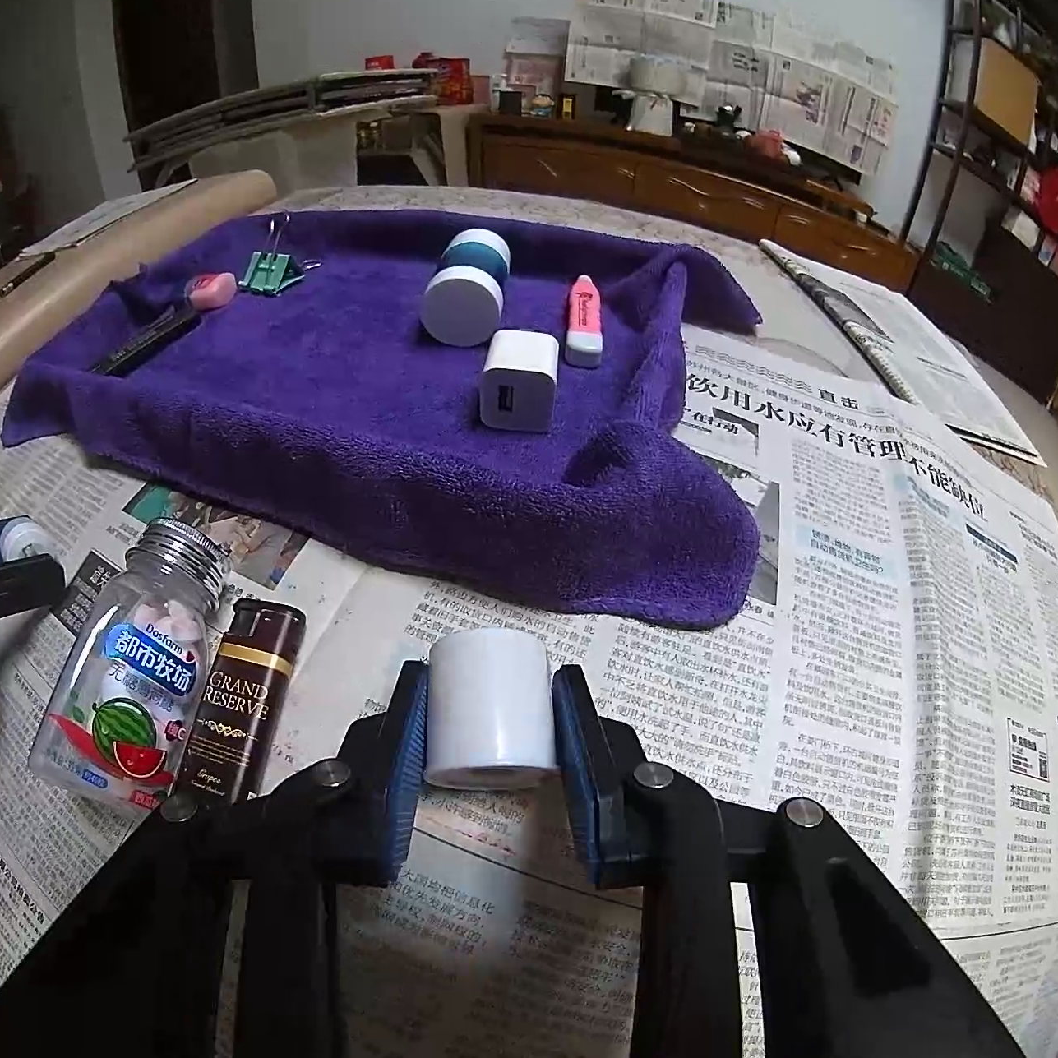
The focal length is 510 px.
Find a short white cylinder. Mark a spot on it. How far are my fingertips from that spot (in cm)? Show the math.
Where the fingertips would meet: pixel (495, 690), depth: about 12.9 cm
Short white cylinder: pixel (492, 705), depth: about 10.0 cm
Ahead = object depth - fingertip depth = 10.0 - 12.9 = -2.9 cm
Right of the fingertips: about -0.1 cm
Down from the fingertips: about -0.5 cm
Distance = sqrt(ahead^2 + right^2 + down^2) = sqrt((-2.9)^2 + (-0.1)^2 + (-0.5)^2) = 2.9 cm
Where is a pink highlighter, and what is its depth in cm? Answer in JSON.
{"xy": [584, 321], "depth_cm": 21.3}
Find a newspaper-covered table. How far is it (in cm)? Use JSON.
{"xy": [893, 565], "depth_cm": 15.2}
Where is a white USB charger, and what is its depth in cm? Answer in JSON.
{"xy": [518, 381], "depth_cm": 16.6}
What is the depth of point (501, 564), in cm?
13.7
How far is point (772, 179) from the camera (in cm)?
127.6
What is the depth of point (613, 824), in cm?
6.9
